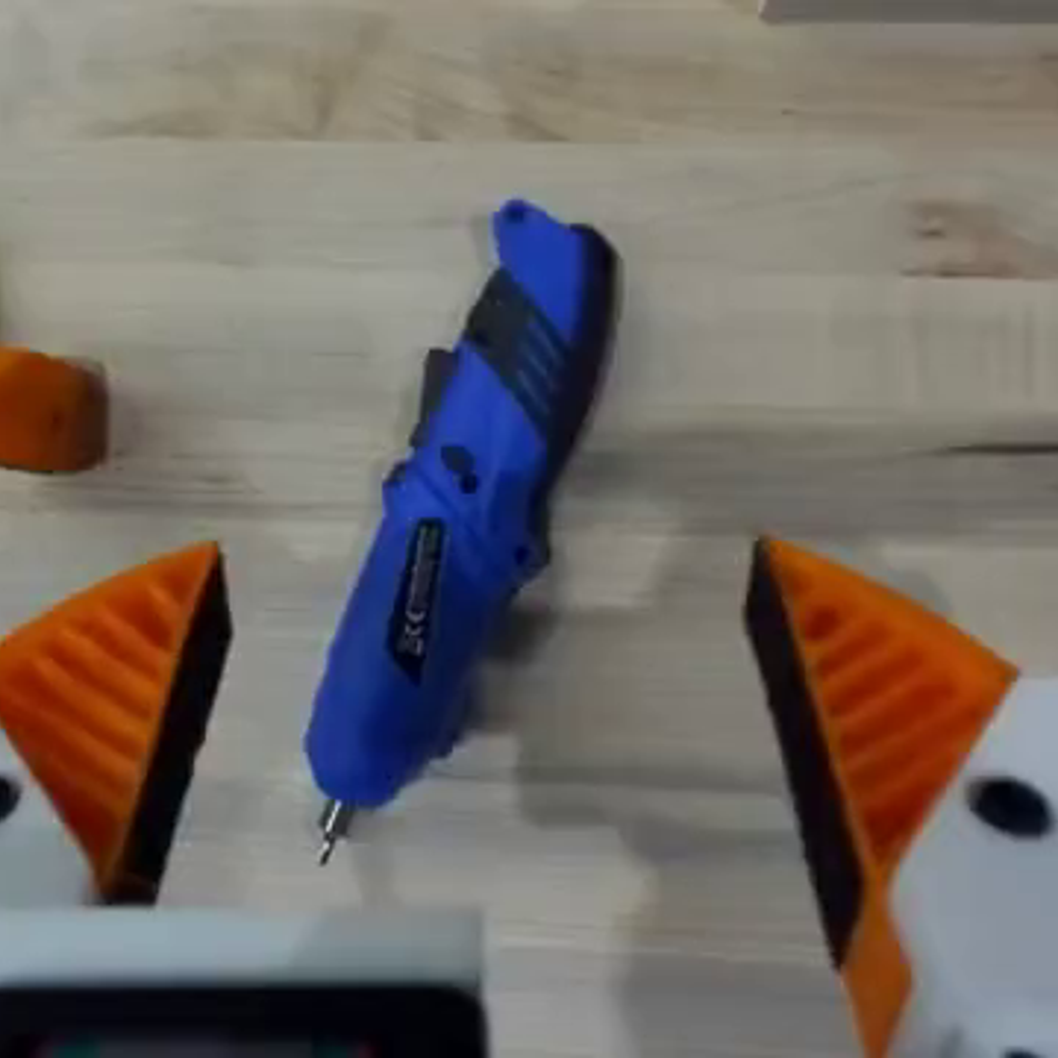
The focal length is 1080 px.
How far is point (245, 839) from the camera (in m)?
0.382
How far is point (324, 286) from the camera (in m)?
0.383
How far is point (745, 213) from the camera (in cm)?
37.2
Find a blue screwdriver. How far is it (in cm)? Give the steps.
Position in the image: (506, 386)
Opposite edges: (373, 807), (564, 223)
Span in the image = √((564 − 373)² + (807 − 223)²) = 614 px
Real span ≈ 19.6 cm
Distance from the camera = focal length × real span ÷ span in the image = 1080 × 19.6 ÷ 614 = 34.5 cm
